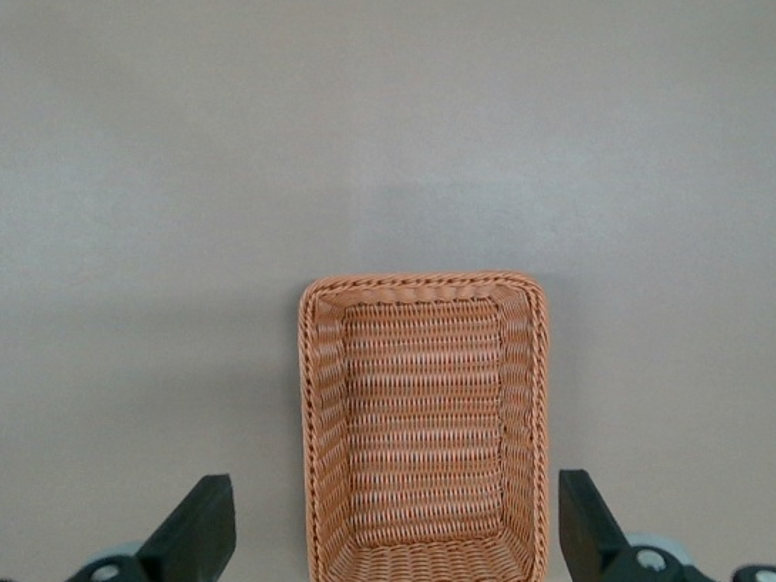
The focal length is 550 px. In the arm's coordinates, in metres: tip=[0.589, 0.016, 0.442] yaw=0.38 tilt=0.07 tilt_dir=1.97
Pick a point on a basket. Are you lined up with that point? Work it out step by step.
Basket: at (425, 364)
Where the gripper would land: (420, 316)
Error right in the image ≈ 0.003 m
Error up in the image ≈ -0.054 m
Image right, in the arm's axes = (cos(yaw), sin(yaw)) = (cos(0.38), sin(0.38)) = (0.929, 0.371)
Image up, in the arm's axes = (-sin(yaw), cos(yaw)) = (-0.371, 0.929)
Move = error right · image right + error up · image up = 0.003 · (0.929, 0.371) + (-0.054) · (-0.371, 0.929) = (0.023, -0.049) m
Goal = tip + move = (0.589, 0.016) + (0.023, -0.049) = (0.612, -0.033) m
Distance to move = √(0.023² + (-0.049)²) = 0.054 m
Lined up (within 0.02 m)? 0.054 ≥ 0.02, so no
